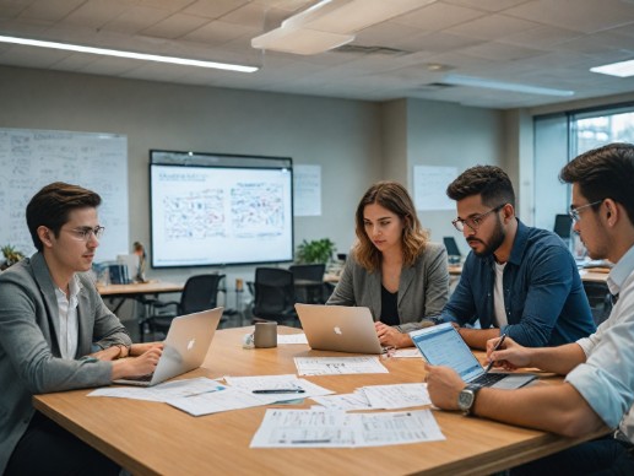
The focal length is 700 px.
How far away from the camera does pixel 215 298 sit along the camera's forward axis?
6.59 m

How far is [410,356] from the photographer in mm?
2550

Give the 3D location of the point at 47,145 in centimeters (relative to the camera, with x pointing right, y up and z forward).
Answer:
(-266, 92, 708)

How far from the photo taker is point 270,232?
8455mm

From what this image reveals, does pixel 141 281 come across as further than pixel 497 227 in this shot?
Yes

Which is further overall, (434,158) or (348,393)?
(434,158)

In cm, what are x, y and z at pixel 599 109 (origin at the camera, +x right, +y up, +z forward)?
(375, 170, 919)

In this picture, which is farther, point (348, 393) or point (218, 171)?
point (218, 171)

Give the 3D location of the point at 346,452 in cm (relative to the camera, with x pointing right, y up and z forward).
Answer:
(6, -46, 151)

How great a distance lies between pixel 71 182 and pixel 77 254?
197 inches

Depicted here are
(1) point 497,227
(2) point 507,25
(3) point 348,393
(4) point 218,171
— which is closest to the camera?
(3) point 348,393

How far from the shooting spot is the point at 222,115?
813cm

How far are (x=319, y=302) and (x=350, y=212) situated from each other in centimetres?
247

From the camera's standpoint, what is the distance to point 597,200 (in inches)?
70.0

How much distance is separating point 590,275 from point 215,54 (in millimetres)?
3761

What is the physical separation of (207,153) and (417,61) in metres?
2.62

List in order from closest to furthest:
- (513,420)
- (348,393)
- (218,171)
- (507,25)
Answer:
(513,420), (348,393), (507,25), (218,171)

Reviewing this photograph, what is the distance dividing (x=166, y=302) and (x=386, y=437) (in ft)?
18.5

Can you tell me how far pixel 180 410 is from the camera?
1897mm

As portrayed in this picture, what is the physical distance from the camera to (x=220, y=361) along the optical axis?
2565mm

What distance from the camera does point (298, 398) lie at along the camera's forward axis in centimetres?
197

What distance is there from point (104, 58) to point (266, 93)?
235cm

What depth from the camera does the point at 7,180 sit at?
6.91 m
